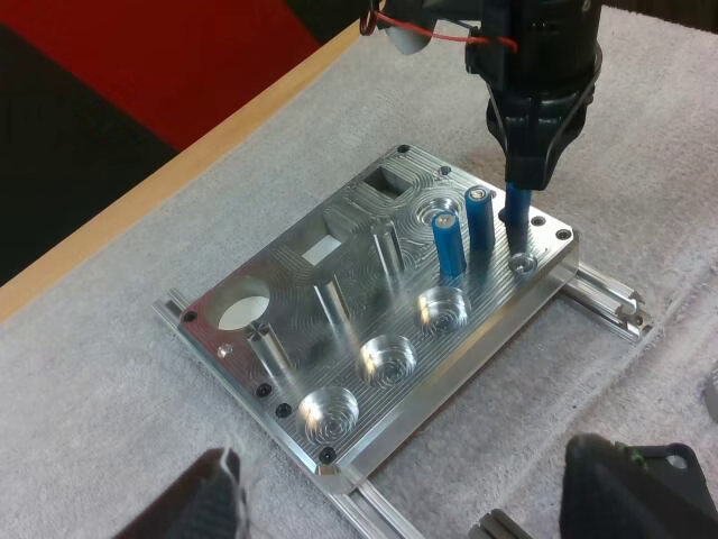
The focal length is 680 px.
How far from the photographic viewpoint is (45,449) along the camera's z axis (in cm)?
51.1

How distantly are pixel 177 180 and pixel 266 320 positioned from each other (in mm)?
279

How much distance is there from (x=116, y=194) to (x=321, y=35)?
1.403 feet

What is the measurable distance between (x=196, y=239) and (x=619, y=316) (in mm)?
368

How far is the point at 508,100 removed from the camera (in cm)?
37.9

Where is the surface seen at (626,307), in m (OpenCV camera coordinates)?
(0.170, 0.017, 0.460)

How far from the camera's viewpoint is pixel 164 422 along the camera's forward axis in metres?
0.504

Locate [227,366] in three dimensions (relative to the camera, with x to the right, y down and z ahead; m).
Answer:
(-0.097, 0.056, 0.457)

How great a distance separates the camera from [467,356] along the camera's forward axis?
17.04 inches

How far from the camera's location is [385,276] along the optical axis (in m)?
0.474

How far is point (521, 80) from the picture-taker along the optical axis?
36.6cm

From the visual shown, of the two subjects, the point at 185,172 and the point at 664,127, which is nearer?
the point at 664,127

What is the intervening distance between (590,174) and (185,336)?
349 millimetres

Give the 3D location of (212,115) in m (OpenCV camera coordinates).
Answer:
(-0.250, -0.260, 1.069)

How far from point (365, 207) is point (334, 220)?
0.025m

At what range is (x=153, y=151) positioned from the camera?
40.29 inches

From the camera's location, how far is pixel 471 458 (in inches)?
17.15

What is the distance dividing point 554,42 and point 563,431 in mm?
235

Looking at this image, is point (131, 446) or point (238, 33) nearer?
point (131, 446)

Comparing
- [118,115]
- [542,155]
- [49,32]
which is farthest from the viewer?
[118,115]

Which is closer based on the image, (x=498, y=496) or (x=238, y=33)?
(x=498, y=496)

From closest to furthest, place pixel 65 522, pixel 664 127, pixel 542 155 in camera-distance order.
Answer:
1. pixel 542 155
2. pixel 65 522
3. pixel 664 127

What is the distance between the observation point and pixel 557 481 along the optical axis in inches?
16.40
